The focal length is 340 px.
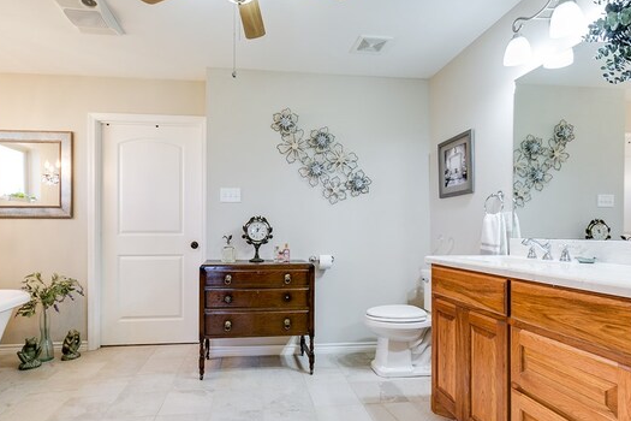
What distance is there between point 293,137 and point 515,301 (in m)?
2.06

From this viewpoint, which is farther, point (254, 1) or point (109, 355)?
point (109, 355)

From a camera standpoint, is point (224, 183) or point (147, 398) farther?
point (224, 183)

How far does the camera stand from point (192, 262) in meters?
3.03

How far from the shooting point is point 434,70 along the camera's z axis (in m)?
3.01

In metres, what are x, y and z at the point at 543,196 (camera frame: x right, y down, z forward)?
(1.25, -0.07, 1.99)

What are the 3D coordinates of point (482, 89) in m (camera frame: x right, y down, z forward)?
(1.13, -0.82, 2.45)

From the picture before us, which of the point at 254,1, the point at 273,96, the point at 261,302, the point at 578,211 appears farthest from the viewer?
the point at 273,96

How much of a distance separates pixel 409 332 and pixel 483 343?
0.90 m

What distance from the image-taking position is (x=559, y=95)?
1.91 meters

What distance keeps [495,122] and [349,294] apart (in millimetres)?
1683

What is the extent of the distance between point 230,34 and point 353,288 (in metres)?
2.19

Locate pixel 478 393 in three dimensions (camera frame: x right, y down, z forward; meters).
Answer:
(0.73, 0.82, 1.54)

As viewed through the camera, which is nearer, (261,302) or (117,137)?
(261,302)

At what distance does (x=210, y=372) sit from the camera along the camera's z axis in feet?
7.90

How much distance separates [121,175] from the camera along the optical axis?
297 cm

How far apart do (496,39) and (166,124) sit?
2.64 meters

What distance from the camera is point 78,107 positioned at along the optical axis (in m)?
2.88

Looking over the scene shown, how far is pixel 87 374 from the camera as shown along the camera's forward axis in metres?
2.30

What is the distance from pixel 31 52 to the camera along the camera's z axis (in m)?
2.47

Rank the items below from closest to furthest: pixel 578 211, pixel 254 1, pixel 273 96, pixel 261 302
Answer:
pixel 254 1
pixel 578 211
pixel 261 302
pixel 273 96

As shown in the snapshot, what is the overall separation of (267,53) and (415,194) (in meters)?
1.71

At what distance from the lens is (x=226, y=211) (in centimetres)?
277
